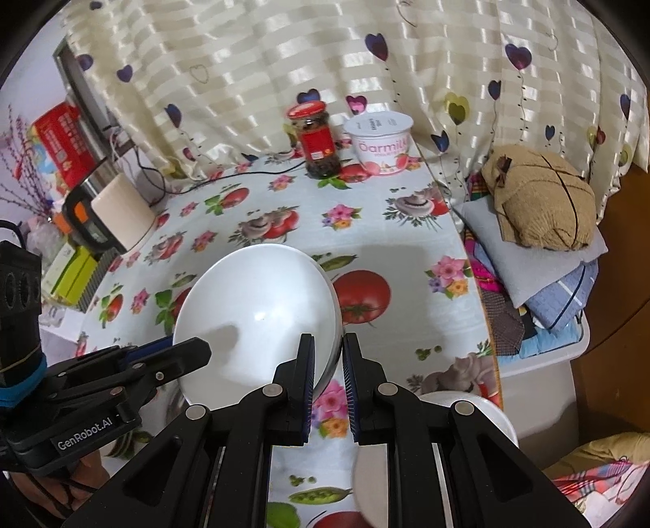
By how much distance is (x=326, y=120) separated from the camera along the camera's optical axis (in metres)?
0.34

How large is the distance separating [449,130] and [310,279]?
51.2cm

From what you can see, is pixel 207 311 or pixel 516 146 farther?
pixel 516 146

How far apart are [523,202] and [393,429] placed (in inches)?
19.05

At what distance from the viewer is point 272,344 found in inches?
6.77

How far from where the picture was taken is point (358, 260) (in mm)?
295

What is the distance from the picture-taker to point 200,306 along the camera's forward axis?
157 millimetres

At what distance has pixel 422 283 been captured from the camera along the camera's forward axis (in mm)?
255

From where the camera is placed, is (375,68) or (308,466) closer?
(308,466)

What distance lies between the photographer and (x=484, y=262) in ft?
1.56

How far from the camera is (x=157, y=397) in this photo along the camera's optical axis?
9.74 inches

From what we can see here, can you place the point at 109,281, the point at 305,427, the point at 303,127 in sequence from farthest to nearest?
the point at 109,281, the point at 303,127, the point at 305,427

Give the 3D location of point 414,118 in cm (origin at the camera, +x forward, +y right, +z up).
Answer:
(38.7, 17.3, 30.2)

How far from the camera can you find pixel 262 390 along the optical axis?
0.257 ft

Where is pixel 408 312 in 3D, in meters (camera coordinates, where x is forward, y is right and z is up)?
(0.241, 0.084, -0.036)

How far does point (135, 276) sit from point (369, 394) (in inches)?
21.24

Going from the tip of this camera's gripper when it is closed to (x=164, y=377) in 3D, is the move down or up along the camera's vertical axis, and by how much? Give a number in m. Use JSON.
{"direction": "down", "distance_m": 0.020}

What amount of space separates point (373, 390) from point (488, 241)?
1.676 feet

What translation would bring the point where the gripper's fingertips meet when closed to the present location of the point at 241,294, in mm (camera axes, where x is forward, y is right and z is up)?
(38, -59, 24)

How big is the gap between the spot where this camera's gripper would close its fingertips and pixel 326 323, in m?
0.01

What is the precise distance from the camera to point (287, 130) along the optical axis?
0.48 metres

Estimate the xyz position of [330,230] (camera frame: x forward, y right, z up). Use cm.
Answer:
(33.8, 0.9, 6.2)

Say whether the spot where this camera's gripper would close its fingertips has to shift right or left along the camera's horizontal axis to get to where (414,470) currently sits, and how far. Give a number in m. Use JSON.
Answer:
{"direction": "right", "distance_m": 0.021}

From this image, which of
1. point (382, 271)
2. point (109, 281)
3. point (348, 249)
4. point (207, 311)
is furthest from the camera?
point (109, 281)

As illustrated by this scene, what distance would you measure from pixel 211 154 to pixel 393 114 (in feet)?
1.39

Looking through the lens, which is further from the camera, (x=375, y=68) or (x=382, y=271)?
(x=375, y=68)

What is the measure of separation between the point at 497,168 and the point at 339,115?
0.35 m
